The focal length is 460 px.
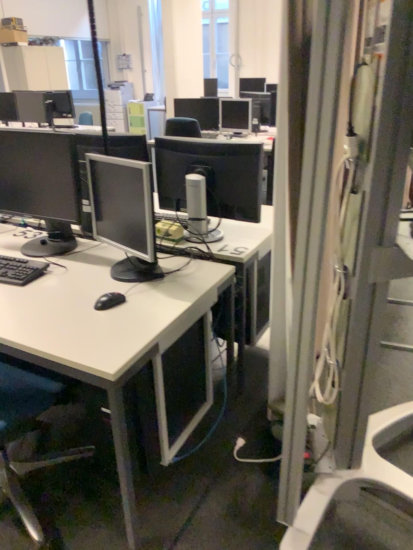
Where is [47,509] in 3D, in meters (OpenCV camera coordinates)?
(-0.58, 0.88, 1.67)

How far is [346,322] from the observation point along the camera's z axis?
1.32m

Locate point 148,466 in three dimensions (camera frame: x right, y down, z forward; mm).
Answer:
(-214, 739, 1706)

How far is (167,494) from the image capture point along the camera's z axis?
1.71 m

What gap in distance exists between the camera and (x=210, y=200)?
2.11m

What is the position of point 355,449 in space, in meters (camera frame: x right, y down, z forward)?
(0.48, 0.58, 1.45)

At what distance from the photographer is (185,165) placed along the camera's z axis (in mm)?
2105

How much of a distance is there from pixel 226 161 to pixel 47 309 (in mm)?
989

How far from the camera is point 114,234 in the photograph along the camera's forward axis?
1766 millimetres

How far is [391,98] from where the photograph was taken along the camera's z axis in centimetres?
104

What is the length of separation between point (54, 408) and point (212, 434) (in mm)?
712

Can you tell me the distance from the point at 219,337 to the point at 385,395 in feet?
2.73

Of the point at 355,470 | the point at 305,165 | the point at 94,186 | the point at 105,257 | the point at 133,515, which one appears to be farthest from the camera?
the point at 105,257

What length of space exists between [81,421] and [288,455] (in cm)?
117

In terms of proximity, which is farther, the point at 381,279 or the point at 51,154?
the point at 51,154

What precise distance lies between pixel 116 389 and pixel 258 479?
84 centimetres

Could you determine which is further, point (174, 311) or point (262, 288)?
point (262, 288)

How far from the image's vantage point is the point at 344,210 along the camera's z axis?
1239 mm

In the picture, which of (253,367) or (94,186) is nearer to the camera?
(94,186)

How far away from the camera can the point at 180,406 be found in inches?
68.6

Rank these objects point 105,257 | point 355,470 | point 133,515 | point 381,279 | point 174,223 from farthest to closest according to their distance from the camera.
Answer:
point 174,223 → point 105,257 → point 133,515 → point 355,470 → point 381,279

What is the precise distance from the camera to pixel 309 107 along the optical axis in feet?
2.98

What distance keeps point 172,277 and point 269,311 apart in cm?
45
